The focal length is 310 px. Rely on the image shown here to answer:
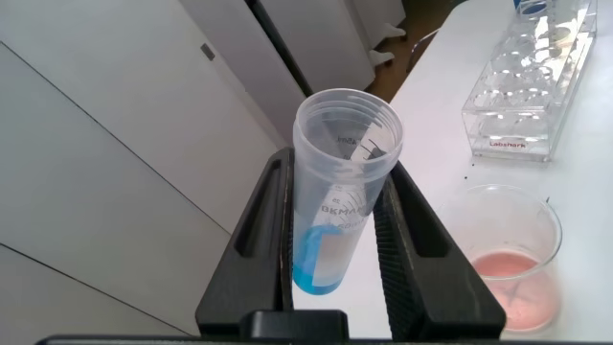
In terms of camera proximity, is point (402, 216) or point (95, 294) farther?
point (95, 294)

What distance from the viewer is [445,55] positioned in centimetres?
56.7

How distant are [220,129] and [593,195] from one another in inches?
33.92

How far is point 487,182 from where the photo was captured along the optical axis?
1.178 ft

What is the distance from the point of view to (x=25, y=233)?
33.37 inches

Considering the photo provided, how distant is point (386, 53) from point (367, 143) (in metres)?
2.101

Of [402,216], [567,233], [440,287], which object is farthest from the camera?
[567,233]

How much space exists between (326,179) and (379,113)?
1.20 inches

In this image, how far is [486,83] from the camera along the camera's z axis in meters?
0.369

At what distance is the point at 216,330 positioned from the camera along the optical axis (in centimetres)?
6.4

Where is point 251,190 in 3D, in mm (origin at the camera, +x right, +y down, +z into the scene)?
(-178, 68, 1118)

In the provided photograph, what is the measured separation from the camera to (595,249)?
0.267 m

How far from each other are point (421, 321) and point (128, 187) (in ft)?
3.572

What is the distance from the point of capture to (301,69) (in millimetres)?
1612

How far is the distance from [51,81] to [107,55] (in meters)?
0.184

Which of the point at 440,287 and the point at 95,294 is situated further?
the point at 95,294

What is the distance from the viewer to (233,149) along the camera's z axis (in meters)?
1.008

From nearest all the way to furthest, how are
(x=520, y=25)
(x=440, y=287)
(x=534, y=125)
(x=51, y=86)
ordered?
(x=440, y=287), (x=534, y=125), (x=520, y=25), (x=51, y=86)

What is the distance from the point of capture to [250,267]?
0.245 ft

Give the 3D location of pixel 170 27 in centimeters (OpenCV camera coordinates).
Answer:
(-32.8, -36.1, 77.1)

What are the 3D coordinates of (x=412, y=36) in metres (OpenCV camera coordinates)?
(0.763, -0.918, 2.103)

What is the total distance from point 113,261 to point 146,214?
0.178 metres

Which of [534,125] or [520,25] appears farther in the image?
[520,25]
